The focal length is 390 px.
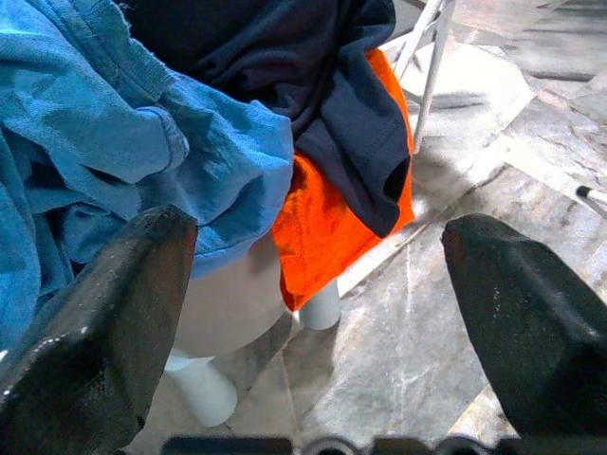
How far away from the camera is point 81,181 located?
0.14 m

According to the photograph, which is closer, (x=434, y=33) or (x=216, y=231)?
(x=216, y=231)

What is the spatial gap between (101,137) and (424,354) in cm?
72.7

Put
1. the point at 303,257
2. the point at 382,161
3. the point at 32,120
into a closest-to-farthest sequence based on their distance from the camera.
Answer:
the point at 32,120 → the point at 382,161 → the point at 303,257

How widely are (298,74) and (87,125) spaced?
0.373ft

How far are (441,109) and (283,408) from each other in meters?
0.93

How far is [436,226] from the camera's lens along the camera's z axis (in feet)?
2.97

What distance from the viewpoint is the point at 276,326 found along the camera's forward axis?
2.489 feet

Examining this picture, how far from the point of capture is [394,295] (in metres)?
0.80

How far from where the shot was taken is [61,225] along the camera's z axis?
0.16 metres

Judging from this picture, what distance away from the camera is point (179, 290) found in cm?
9.2

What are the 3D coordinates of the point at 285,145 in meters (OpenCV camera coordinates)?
(-0.009, -0.037, 0.179)

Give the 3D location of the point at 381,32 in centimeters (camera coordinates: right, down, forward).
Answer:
(4.6, -11.4, 22.7)

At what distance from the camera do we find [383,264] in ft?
2.77

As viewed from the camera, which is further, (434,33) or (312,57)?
(434,33)

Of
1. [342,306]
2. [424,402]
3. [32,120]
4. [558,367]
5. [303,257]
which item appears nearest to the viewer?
[558,367]

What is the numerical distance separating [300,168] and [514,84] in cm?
128.4

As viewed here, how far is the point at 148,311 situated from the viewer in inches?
2.82

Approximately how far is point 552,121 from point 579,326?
1297 mm

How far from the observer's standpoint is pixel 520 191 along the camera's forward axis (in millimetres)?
968

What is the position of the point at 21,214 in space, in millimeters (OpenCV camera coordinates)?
(-100, -3, 134)

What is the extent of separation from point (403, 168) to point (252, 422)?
0.61 m

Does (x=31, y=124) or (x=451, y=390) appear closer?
(x=31, y=124)
